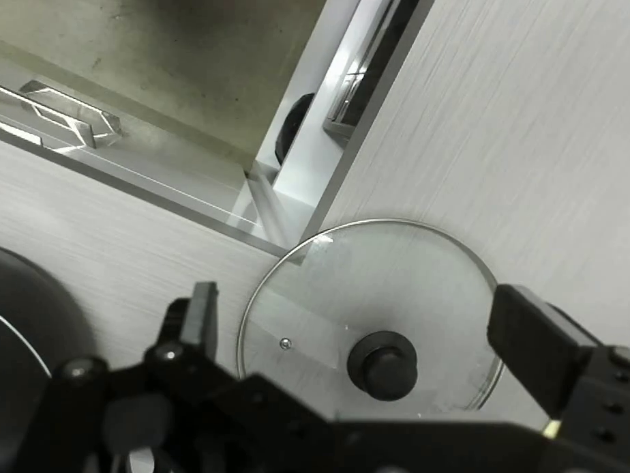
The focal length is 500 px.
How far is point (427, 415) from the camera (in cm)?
49.4
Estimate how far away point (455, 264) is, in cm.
45.1
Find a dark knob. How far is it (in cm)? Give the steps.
Location: (382, 357)
Endpoints: (348, 366), (416, 366)
Size in the image = 416 - 348 = 68 px
True size ≈ 5.6 cm
Distance from the camera = focal length · true size / size in the image = 500 · 5.6 / 68 = 41.2 cm
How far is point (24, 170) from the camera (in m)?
0.40
